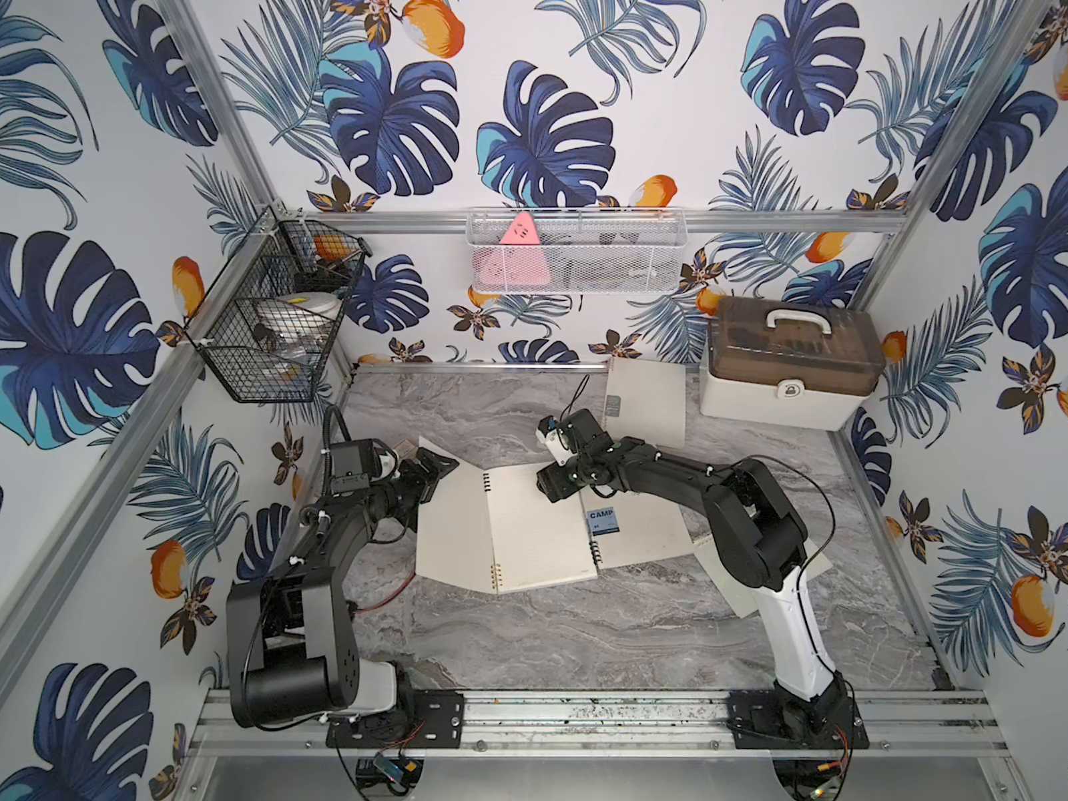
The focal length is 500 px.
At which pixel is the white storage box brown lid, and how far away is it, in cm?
(790, 362), 98.2 cm
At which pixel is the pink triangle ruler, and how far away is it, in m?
(520, 261), 0.887 m
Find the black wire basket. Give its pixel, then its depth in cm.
(268, 328), 83.7 cm
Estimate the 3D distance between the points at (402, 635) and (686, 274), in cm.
89.5
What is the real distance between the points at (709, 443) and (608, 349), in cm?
34.6
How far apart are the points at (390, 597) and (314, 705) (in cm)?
46.4
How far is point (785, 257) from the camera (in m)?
1.03
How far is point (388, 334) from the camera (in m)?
1.21
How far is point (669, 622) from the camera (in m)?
0.86
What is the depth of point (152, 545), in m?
0.68
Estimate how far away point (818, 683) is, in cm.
64.5
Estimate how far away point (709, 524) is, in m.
0.59
